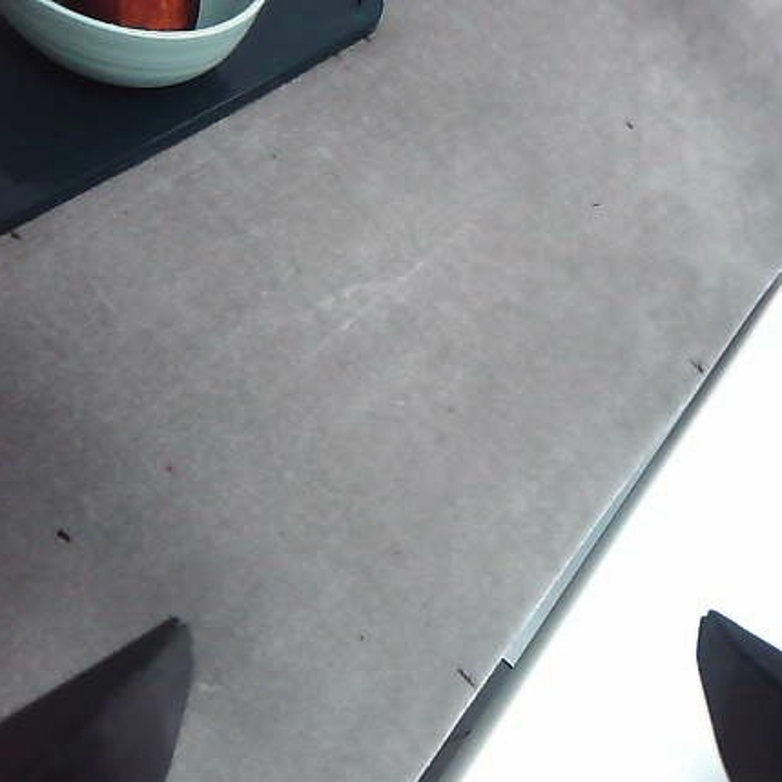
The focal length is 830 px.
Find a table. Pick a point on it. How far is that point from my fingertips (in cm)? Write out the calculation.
Where the fingertips would meet: at (454, 637), depth ≈ 12.3 cm
Table: at (400, 365), depth ≈ 37.1 cm
Forward = object depth − fingertip depth = 37.1 − 12.3 = 24.8 cm
Right of the fingertips ≈ -2.2 cm
Down from the fingertips ≈ -6.3 cm
Total distance = √(forward² + right² + down²) = √(24.8² + (-2.2)² + (-6.3)²) = 25.7 cm
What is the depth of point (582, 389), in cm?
40.9
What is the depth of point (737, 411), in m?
0.447
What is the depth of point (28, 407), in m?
0.301
